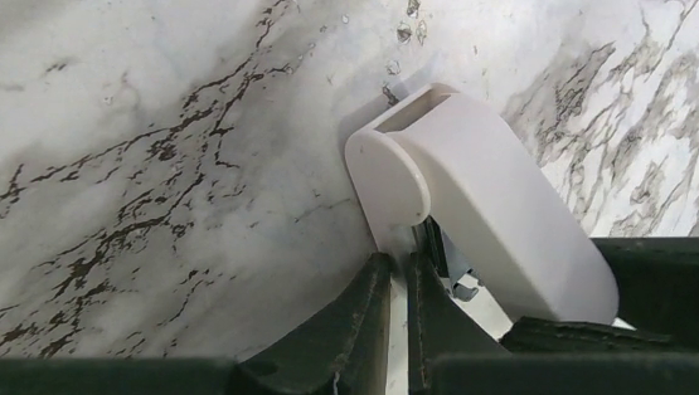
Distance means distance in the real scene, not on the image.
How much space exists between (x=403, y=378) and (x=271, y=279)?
6.6cm

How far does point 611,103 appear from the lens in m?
0.207

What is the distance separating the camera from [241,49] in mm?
115

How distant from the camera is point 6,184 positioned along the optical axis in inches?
3.88

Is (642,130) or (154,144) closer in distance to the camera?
(154,144)

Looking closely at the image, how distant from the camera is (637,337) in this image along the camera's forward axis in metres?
0.097

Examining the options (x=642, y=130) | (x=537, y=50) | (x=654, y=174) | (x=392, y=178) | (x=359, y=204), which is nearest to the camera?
(x=392, y=178)

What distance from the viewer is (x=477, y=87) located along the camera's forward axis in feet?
0.521

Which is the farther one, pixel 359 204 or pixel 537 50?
pixel 537 50

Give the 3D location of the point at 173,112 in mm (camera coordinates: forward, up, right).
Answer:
(111, 16, -34)

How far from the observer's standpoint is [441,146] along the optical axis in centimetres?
11.3

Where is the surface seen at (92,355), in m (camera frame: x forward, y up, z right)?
(0.115, -0.031, -0.050)

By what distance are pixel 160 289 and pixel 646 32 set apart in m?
0.203

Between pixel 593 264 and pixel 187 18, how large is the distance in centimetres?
9.9

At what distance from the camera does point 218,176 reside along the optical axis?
0.120 metres

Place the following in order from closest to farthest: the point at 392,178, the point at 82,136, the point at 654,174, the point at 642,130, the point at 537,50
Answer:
the point at 82,136
the point at 392,178
the point at 537,50
the point at 642,130
the point at 654,174

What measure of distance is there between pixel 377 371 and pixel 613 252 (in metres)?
0.060

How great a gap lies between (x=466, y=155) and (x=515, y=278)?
0.028 meters

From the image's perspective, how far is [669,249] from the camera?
0.360 ft

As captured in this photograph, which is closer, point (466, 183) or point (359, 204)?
point (466, 183)

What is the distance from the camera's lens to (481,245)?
115 millimetres

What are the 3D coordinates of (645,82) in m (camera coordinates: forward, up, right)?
(0.220, 0.050, 0.128)
